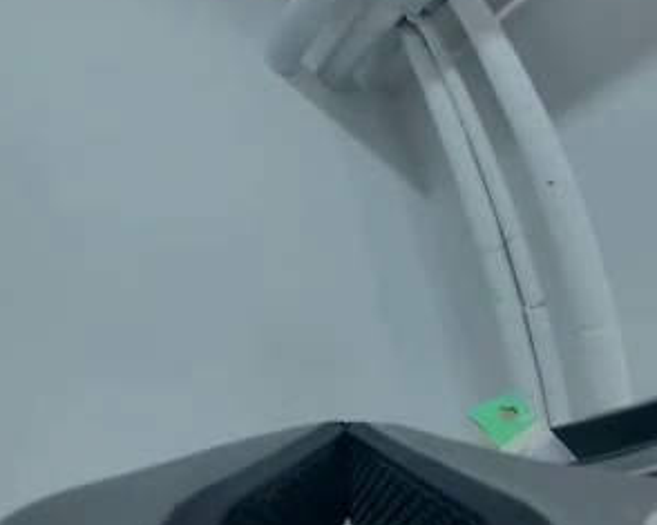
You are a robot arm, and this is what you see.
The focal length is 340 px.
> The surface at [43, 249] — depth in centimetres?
Around 52.6 cm.
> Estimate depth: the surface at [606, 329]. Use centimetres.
51.7 cm, roughly.
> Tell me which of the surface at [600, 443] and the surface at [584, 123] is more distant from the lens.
The surface at [584, 123] is further away.
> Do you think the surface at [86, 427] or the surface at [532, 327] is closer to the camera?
The surface at [86, 427] is closer.
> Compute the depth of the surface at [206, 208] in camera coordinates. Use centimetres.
The surface at [206, 208] sits about 72.2 cm away.
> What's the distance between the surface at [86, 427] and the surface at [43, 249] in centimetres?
Looks like 33.3 cm.
